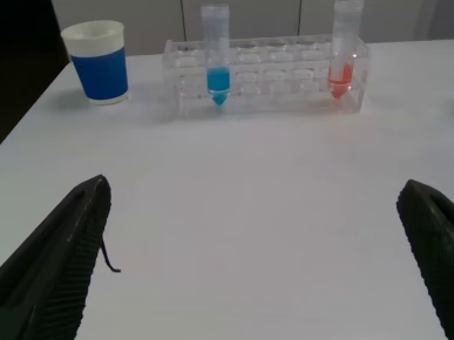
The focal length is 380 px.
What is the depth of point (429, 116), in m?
0.450
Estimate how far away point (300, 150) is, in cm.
40.7
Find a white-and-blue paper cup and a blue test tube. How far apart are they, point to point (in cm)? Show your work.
White-and-blue paper cup: at (93, 39), depth ≈ 45.2 cm
Blue test tube: at (216, 12), depth ≈ 41.4 cm
Difference in the image plane ≈ 14.8 cm
Depth difference = 45.2 - 41.4 = 3.8 cm
Distance = sqrt(difference in the image plane^2 + depth difference^2) = sqrt(14.8^2 + 3.8^2) = 15.3 cm
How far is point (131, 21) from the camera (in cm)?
123.2
